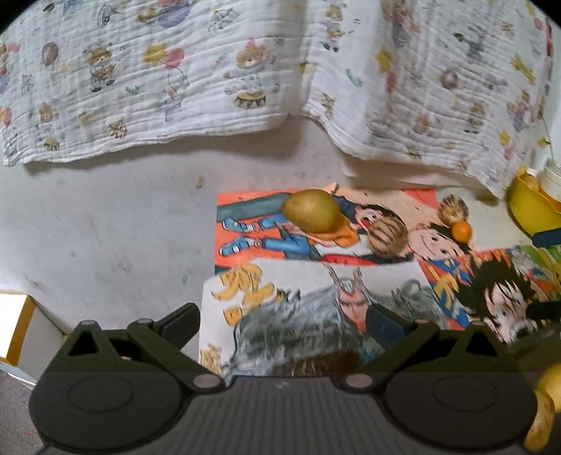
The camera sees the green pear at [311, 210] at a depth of 306 mm.
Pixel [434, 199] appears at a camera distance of 411 mm.
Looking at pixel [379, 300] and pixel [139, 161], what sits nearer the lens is pixel [379, 300].
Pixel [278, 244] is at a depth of 308 mm.
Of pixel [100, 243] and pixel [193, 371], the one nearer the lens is pixel [193, 371].
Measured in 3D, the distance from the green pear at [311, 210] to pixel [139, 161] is 254 mm.
